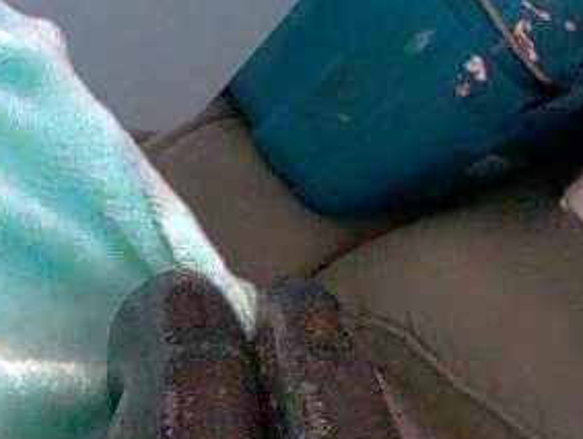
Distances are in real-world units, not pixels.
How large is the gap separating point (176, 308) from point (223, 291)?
1.1 cm

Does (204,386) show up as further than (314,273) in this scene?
No

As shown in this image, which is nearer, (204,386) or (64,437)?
(204,386)

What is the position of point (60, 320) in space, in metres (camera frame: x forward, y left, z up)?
(0.105, 0.030, -0.013)

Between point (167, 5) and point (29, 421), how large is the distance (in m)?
0.439

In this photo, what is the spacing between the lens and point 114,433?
0.231 ft

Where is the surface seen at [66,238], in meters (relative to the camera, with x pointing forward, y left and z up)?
(0.108, 0.030, -0.002)

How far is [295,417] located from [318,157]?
0.576 m

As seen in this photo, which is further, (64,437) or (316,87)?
(316,87)

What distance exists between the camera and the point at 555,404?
0.563m

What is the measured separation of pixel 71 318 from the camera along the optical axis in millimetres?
106

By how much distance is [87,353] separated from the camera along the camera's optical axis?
0.341 feet

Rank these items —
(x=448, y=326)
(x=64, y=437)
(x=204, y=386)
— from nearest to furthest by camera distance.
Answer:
(x=204, y=386) → (x=64, y=437) → (x=448, y=326)

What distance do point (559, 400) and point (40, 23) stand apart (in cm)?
50.3

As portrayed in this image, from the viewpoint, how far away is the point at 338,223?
2.163 feet

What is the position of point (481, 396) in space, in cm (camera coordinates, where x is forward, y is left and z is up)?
(56.6, -12.3, -11.7)

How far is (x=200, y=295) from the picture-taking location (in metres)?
0.092

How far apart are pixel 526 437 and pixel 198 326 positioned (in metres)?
0.517

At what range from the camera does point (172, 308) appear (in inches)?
3.46

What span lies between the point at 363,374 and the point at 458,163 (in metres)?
0.574

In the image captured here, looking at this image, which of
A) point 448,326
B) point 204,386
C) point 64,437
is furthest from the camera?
point 448,326

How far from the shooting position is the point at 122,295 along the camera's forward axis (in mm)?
108

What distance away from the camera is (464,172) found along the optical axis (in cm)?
65.2
